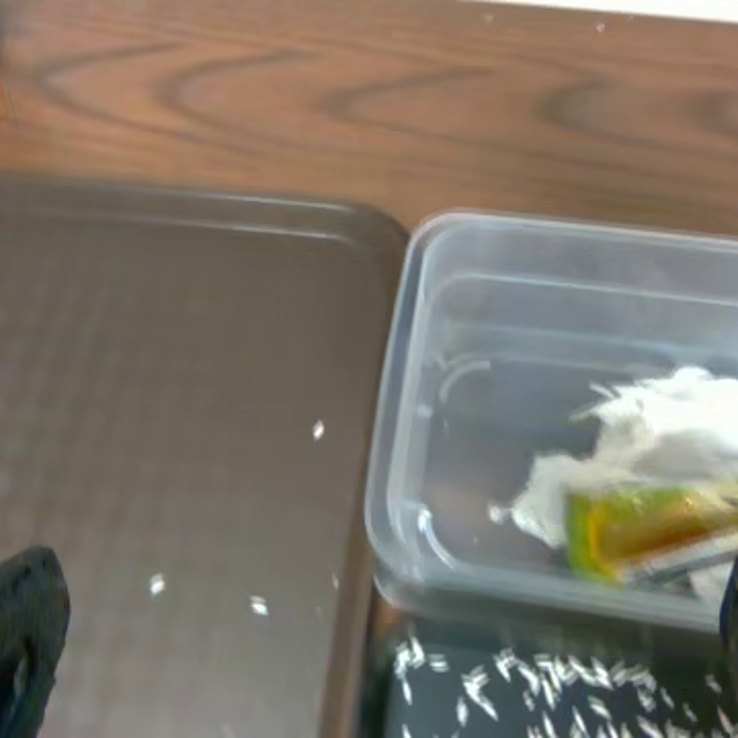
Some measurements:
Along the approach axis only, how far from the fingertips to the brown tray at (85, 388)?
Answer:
228 mm ahead.
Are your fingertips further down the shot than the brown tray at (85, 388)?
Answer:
Yes.
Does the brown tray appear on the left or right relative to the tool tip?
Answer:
My answer: left.
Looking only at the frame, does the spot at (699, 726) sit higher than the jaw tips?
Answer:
No.
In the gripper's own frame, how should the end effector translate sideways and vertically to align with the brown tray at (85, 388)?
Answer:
Go 154 mm to the left and 79 mm down.
